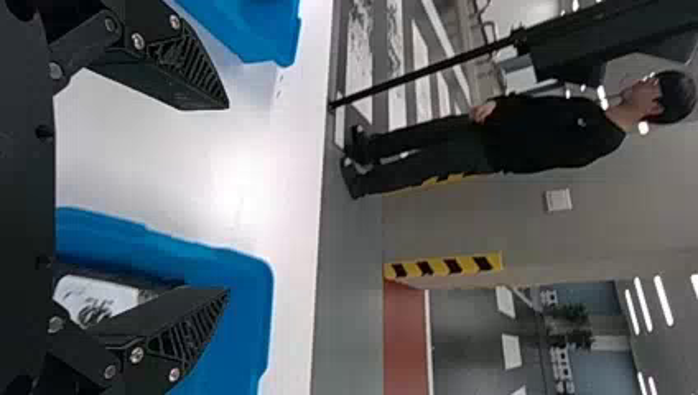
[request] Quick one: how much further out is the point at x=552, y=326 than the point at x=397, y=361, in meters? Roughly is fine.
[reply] 8.4 meters
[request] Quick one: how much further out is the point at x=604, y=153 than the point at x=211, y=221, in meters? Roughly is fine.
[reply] 1.2 meters
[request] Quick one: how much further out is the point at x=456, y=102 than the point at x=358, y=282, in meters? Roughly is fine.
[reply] 4.0 meters
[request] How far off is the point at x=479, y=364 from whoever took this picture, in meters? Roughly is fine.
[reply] 4.4 meters
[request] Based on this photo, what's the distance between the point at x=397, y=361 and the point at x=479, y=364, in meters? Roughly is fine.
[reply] 2.5 meters
